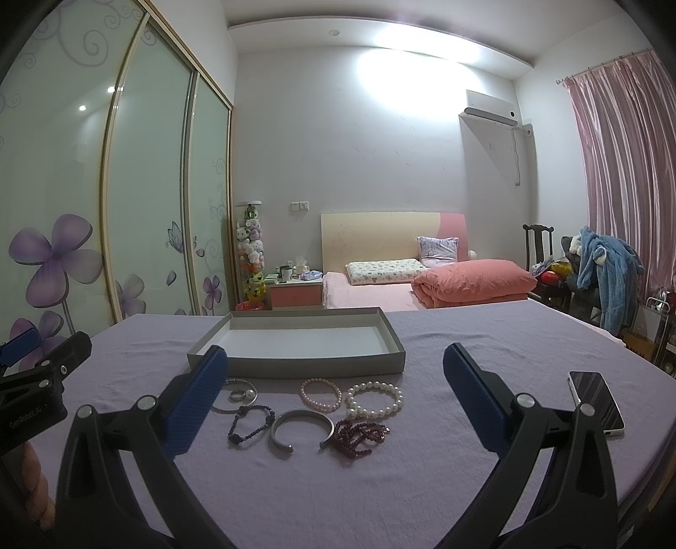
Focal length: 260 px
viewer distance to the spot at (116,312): 77 cm
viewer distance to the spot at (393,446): 21 cm
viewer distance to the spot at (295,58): 203 cm
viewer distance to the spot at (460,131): 224 cm
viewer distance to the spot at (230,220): 224 cm
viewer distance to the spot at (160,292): 120 cm
